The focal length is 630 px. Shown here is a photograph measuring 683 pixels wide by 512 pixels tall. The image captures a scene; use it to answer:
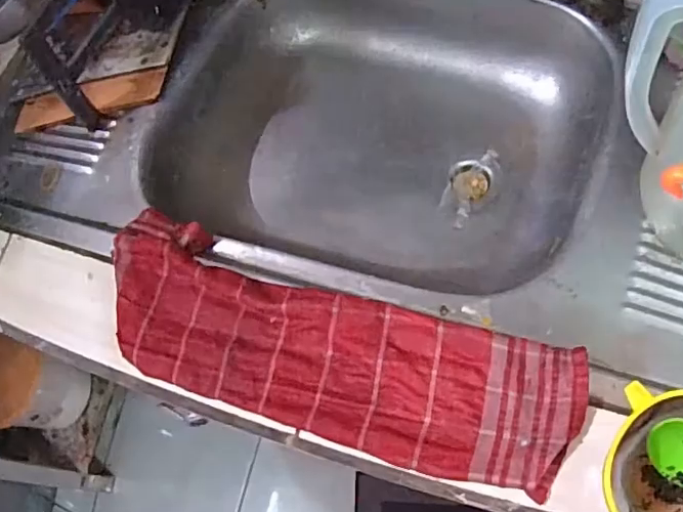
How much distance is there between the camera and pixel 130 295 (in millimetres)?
547

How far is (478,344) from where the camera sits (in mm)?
467

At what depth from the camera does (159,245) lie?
0.556 m

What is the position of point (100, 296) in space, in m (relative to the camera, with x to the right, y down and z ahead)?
(-0.229, 0.027, 0.562)

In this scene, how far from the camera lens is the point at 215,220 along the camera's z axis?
70.8 centimetres

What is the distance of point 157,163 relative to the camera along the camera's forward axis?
2.197 feet

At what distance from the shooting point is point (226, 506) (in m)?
1.376

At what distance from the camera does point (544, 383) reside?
44.8cm

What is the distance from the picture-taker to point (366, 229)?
691 mm

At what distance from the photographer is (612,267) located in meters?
0.488

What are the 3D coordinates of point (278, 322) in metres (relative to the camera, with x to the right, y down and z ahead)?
(-0.051, 0.051, 0.509)
